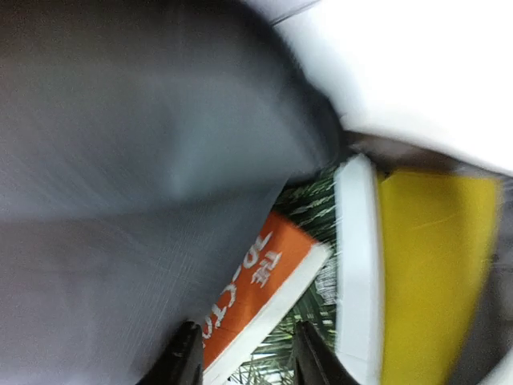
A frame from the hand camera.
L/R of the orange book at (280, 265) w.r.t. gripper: right
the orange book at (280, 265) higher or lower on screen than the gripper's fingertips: higher
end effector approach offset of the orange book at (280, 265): 4.8 cm
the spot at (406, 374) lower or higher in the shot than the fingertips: lower
